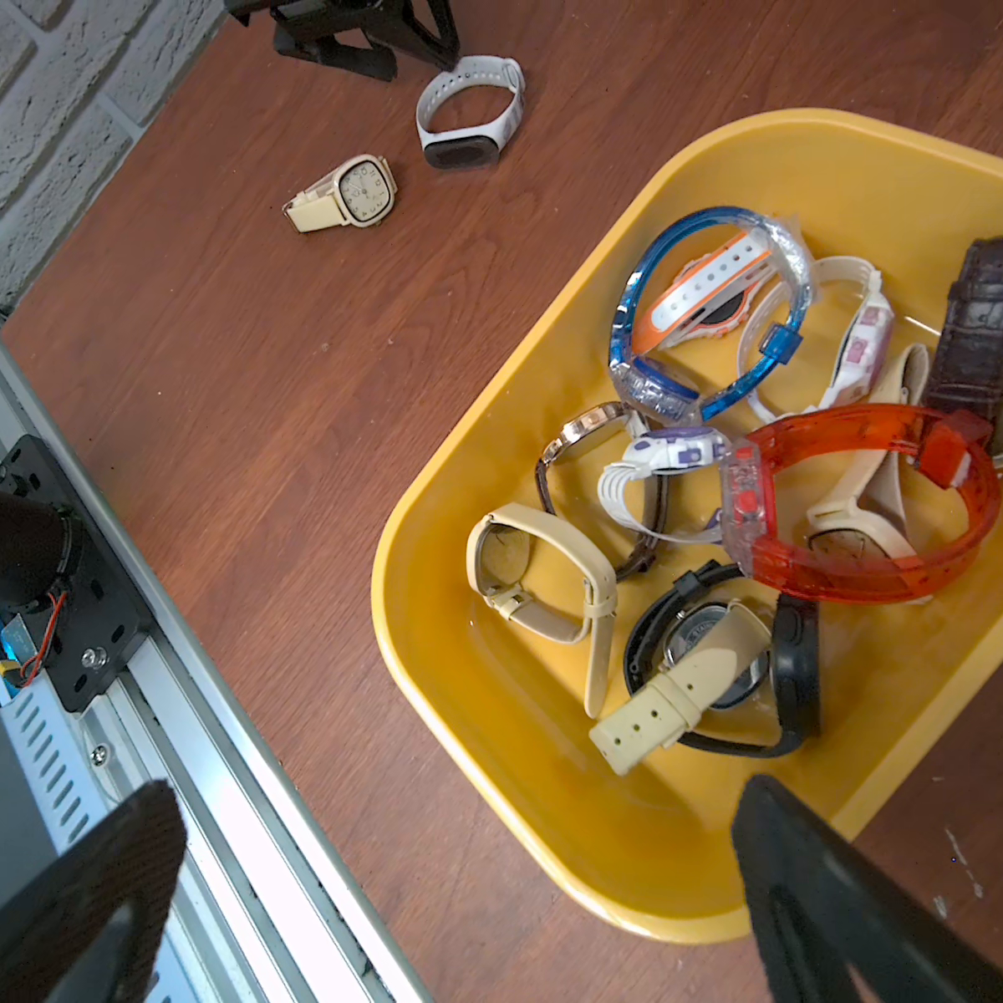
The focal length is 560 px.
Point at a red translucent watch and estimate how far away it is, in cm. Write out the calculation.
Position in the image: (942, 440)
Endpoints: (860, 404), (860, 603)
Apparent size = 603 - 404 = 199 px
Real size ≈ 6.5 cm
Distance from the camera = focal length · real size / apparent size = 560 · 6.5 / 199 = 18.3 cm
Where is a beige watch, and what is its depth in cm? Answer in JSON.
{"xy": [501, 537], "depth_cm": 24.6}
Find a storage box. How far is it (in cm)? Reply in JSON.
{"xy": [892, 196], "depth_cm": 19.0}
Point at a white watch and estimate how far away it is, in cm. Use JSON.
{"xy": [468, 148], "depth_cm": 33.1}
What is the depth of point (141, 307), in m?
0.414
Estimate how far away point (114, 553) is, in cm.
35.9
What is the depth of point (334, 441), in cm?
32.0
